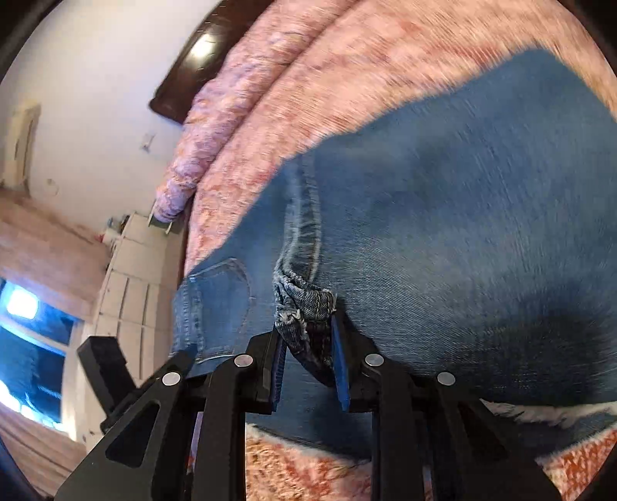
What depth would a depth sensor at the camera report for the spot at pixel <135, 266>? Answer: around 1434 mm
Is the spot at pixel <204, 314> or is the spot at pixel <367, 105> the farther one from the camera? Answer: the spot at pixel <204, 314>
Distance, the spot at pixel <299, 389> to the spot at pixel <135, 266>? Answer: around 1828 mm
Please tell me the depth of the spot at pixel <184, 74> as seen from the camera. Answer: around 1125 mm
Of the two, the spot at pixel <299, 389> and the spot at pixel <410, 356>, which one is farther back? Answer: the spot at pixel <299, 389>
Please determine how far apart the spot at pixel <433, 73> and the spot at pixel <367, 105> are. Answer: around 72 mm
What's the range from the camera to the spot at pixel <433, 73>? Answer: around 133 mm
